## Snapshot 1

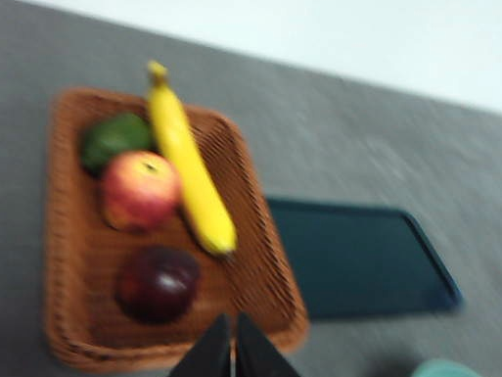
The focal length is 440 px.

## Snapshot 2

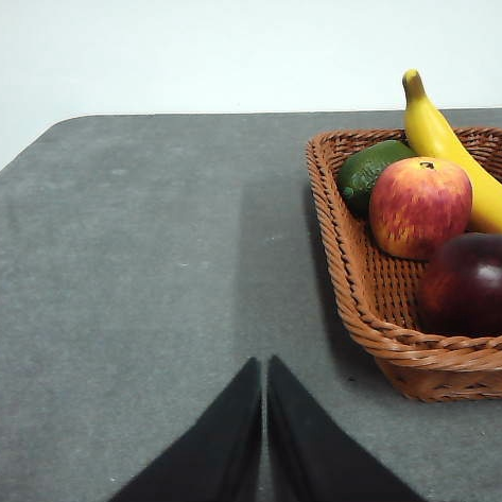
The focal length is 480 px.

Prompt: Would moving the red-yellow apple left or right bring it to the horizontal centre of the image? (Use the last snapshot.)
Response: left

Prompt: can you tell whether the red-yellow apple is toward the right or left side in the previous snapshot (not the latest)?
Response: left

